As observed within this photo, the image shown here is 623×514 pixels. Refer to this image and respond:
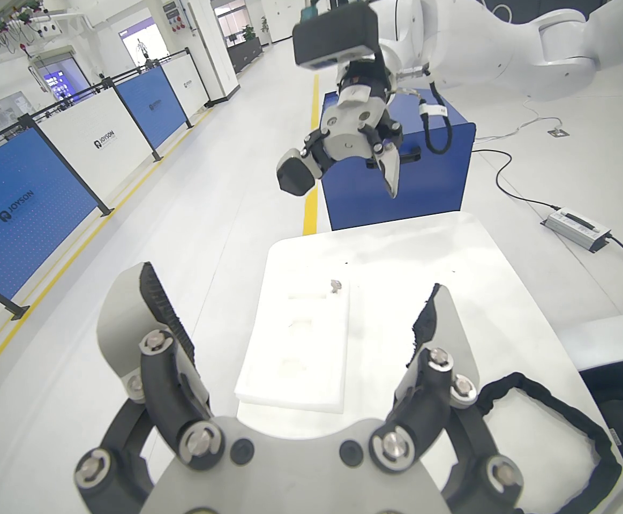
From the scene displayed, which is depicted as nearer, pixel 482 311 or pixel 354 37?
pixel 354 37

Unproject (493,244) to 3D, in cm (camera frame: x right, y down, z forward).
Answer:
(43.7, -3.0, 62.6)

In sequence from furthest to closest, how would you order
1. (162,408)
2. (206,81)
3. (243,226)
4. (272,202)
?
(206,81), (272,202), (243,226), (162,408)

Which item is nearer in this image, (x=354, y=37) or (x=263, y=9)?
(x=354, y=37)

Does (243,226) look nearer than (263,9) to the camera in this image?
Yes

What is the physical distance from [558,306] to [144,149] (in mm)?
4738

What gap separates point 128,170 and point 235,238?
258.7 centimetres

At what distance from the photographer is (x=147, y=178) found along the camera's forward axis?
346.7 centimetres

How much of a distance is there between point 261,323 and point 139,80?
15.889 feet

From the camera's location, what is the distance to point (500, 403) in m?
0.39

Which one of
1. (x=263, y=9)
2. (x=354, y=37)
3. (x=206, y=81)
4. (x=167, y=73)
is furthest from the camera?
(x=263, y=9)

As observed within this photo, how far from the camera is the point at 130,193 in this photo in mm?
3228

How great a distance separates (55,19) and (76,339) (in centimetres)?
678.1

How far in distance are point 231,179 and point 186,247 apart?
1041 millimetres

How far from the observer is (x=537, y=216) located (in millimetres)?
1453

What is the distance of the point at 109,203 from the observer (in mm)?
3034

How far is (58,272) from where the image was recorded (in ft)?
7.45

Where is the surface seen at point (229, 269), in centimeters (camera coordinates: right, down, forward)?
(-56.7, 8.8, 173.8)

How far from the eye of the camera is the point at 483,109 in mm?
2582

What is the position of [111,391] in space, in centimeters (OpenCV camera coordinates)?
(-108.0, 72.2, 124.3)

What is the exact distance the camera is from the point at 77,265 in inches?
89.48

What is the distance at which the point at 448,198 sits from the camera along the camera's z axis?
0.79 metres

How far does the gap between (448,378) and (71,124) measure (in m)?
4.01
